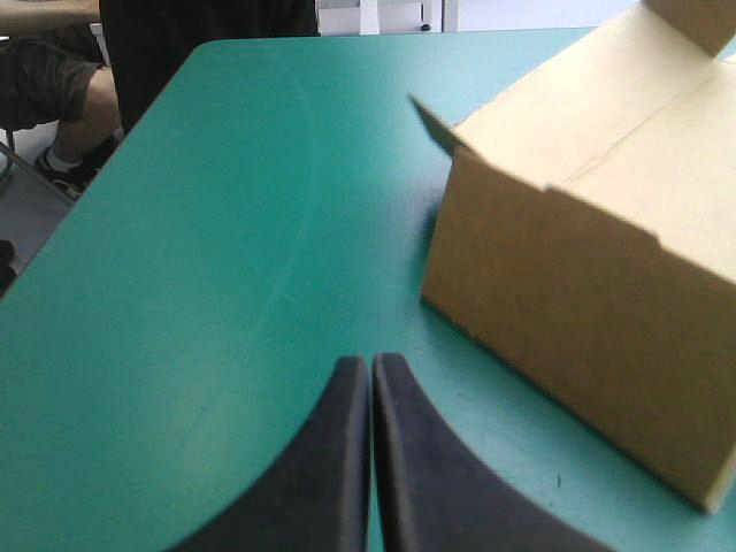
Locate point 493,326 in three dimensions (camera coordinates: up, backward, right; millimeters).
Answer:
(-38, -278, 64)

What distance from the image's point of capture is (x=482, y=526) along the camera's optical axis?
0.201 ft

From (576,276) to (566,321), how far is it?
0.022 meters

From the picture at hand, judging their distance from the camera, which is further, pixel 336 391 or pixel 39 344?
pixel 39 344

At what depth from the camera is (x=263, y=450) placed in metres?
0.247

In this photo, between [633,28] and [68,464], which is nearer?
[68,464]

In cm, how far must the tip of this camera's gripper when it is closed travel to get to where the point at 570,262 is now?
14.8

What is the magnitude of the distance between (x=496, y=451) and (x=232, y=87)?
0.388m

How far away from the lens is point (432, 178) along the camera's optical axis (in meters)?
0.392

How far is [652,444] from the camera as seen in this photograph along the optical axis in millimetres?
235

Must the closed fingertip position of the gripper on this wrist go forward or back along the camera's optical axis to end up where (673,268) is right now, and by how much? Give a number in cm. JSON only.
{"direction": "forward", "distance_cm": 8.9}

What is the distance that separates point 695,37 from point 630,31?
46mm

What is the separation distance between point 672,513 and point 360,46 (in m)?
0.470

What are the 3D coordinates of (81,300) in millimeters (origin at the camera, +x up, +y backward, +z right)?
(-29, -317, -156)

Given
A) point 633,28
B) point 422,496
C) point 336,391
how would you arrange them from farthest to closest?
point 633,28 > point 336,391 > point 422,496

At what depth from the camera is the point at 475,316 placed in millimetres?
286

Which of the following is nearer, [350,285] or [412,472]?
[412,472]

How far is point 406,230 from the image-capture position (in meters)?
0.353

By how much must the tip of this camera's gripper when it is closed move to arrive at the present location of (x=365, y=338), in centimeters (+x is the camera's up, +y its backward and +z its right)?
(-1.5, -17.0, -0.1)

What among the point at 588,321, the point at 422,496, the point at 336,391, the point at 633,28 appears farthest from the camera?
the point at 633,28

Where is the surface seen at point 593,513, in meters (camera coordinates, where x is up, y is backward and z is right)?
(-0.103, -0.223, 0.090)

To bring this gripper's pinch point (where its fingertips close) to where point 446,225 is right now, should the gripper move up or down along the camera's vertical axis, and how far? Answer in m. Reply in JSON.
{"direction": "up", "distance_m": 0.042}

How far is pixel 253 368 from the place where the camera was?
279mm

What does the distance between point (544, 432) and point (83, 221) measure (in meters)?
0.303

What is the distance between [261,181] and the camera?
0.397 meters

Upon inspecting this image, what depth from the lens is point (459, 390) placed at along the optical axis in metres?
0.266

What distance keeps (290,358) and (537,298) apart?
0.399 feet
